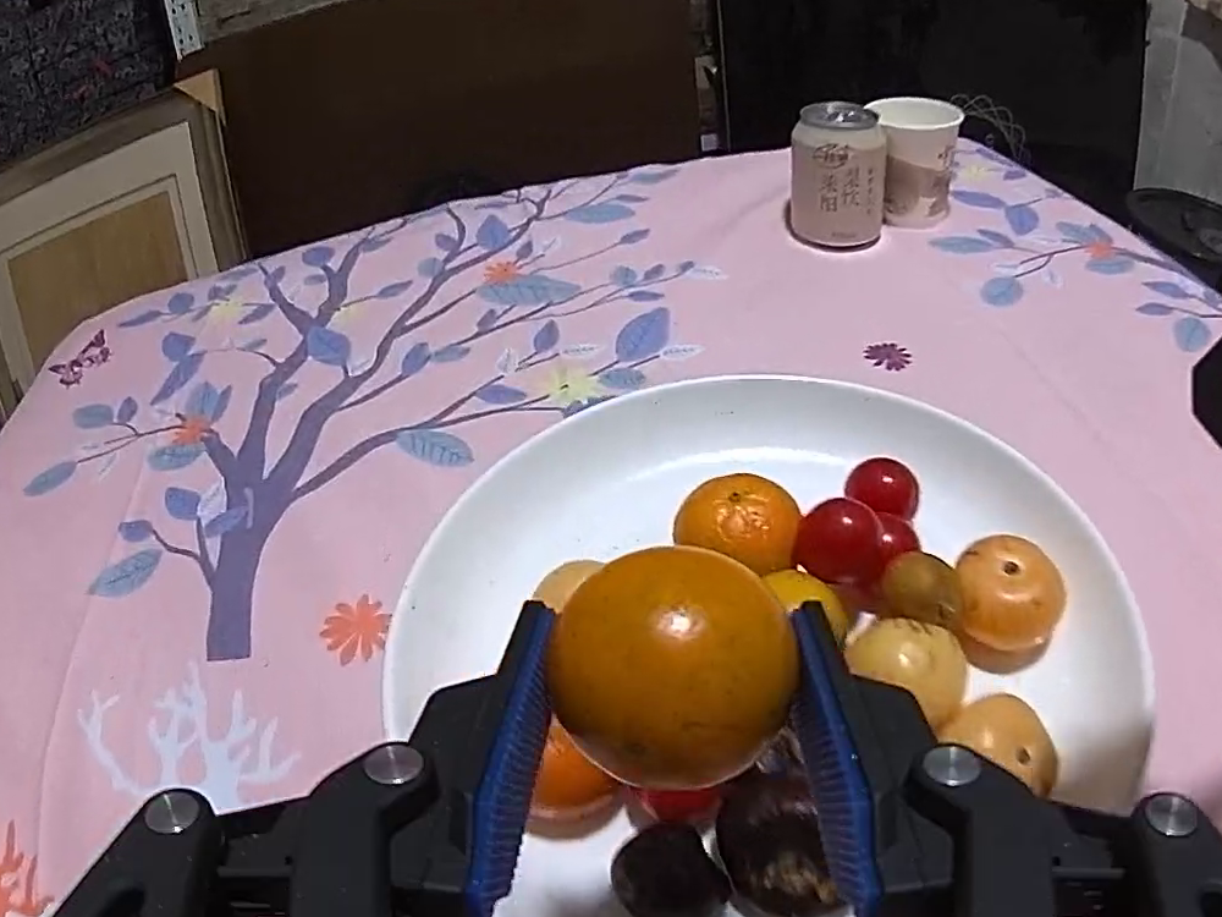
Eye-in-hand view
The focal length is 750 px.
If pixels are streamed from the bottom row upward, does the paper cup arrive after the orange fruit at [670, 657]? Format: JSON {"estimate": "yes"}
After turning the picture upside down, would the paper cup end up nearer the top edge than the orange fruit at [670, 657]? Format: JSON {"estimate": "no"}
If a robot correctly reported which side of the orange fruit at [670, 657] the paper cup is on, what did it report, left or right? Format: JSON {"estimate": "right"}
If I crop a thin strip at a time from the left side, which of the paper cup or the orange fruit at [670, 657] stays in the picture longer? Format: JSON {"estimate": "the paper cup"}
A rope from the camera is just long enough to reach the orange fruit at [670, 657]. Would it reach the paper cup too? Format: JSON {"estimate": "no"}
